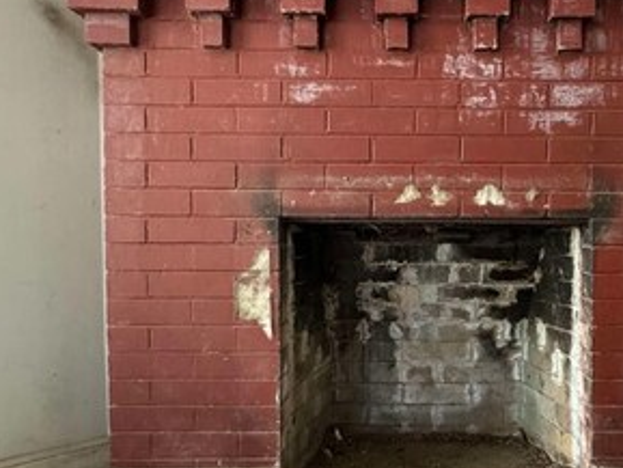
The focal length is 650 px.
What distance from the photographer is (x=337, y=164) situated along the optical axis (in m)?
2.11

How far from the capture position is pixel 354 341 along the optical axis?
2856 millimetres

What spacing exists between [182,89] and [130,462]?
1206 millimetres

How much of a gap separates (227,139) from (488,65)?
86 centimetres

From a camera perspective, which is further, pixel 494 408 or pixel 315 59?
pixel 494 408

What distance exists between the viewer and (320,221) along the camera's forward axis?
85.1 inches

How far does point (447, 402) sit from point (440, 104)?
1.38 m

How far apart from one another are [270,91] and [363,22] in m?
0.37

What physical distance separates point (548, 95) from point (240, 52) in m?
0.99

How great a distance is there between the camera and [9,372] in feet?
7.58

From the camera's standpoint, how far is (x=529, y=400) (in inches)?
104

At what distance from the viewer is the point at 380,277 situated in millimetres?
2790

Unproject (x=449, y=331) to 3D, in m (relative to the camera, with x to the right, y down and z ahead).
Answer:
(0.61, 0.42, 2.76)

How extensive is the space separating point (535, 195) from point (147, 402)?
1416 millimetres

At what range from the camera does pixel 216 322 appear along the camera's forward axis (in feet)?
7.14

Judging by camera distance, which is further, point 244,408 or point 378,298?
point 378,298

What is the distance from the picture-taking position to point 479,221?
207 centimetres

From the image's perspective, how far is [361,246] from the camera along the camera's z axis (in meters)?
2.77

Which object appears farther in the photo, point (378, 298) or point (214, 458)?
point (378, 298)

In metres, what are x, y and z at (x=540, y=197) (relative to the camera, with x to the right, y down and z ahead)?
(0.74, -0.12, 2.01)

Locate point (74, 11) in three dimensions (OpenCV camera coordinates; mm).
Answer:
(-753, -724, 2339)
